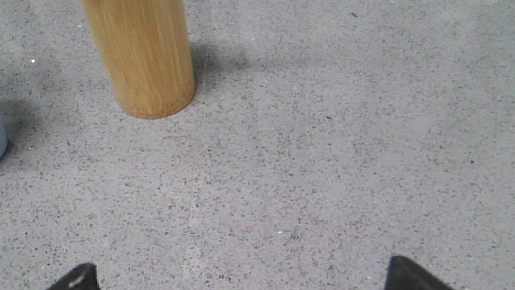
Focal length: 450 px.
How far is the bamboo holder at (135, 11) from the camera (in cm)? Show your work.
Physical size ≈ 7.6 cm
Opposite edges: (95, 42), (186, 29)
Apparent size = sqrt((186 - 95)^2 + (42 - 29)^2) = 92 px
Depth = focal length * physical size / apparent size = 450 * 7.6 / 92 = 37.2 cm
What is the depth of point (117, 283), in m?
0.327
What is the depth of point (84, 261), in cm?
34.0
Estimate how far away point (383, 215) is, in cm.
35.4
